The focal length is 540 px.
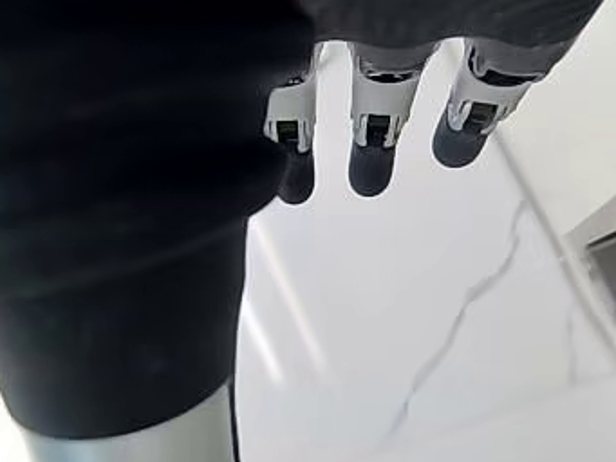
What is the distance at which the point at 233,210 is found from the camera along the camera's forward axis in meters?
0.063

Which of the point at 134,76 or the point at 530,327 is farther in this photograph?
the point at 530,327

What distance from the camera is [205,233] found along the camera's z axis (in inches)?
2.34

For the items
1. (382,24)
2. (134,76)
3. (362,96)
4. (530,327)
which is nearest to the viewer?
(134,76)

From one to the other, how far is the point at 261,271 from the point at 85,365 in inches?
26.69

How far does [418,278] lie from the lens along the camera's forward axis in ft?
2.253

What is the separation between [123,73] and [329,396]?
67.4 centimetres

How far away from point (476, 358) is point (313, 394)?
198 millimetres

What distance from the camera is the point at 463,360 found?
0.657 m

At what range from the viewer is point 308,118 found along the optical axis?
0.580 ft

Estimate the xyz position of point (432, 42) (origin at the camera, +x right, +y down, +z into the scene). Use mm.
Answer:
(21, -32, 102)

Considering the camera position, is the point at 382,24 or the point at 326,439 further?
the point at 326,439

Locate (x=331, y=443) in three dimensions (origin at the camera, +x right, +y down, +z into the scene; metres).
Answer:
(0.029, 0.265, 0.673)

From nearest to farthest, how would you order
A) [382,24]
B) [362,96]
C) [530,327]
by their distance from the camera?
1. [382,24]
2. [362,96]
3. [530,327]

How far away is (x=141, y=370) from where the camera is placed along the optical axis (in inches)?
2.42

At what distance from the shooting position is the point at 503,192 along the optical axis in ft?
2.204

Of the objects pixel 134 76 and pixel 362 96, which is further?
pixel 362 96

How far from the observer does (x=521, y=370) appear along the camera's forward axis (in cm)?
63.7

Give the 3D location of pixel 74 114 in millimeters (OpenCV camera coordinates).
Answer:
(-23, -12, 52)

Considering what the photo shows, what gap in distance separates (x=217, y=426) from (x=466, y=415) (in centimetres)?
62.8

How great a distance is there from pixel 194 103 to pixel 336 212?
2.199 feet

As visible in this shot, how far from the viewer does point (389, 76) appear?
13.6cm

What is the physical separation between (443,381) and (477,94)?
0.569 meters
